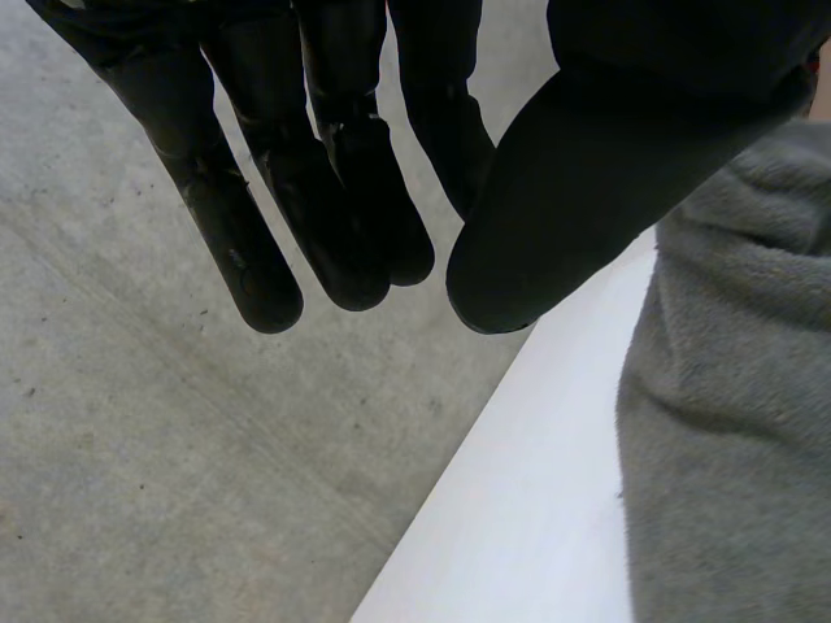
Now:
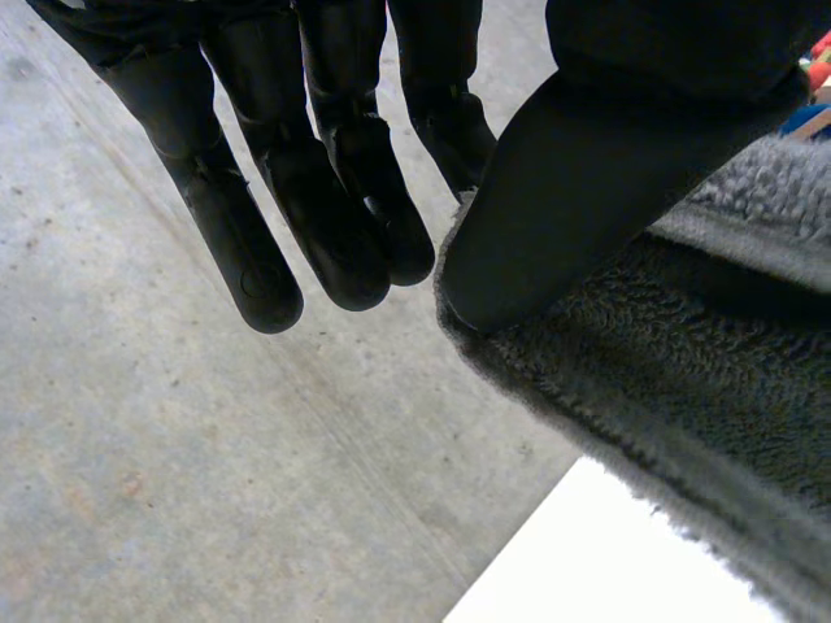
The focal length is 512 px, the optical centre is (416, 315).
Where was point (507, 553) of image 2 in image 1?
[427, 508]
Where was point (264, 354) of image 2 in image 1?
[136, 345]
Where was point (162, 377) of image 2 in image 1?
[12, 387]
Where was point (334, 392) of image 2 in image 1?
[226, 375]
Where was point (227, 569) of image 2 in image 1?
[129, 586]
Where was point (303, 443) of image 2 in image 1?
[198, 435]
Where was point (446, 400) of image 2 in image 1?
[348, 366]
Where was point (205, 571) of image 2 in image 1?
[103, 594]
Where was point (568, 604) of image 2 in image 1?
[490, 548]
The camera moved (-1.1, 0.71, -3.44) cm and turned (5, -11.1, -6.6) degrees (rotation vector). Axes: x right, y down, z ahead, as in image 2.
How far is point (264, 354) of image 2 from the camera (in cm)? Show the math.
Same point in image 1: (136, 345)
Lens distortion: small
With the camera's turn undone = (136, 345) rotated by (-5, 11.1, 6.6) degrees = (249, 361)
Disparity in x = 249 - 264 = -15 px
Pixels from centre = 249 - 416 = -167 px
Depth = (focal length × move right - pixels from centre × move ahead) / disparity = (512 × (-1.1) - (-167) × (-3.44)) / (-15) = (-563.2 - 574.48) / (-15) = -1137.68 / (-15) = 75.8 cm
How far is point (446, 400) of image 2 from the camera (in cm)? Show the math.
Same point in image 1: (348, 366)
Lens distortion: small
With the camera's turn undone = (348, 366) rotated by (-5, 11.1, 6.6) degrees = (439, 409)
Disparity in y = 409 - 400 = 9 px, too small to triangulate
Depth by eye ≈ 81.3 cm
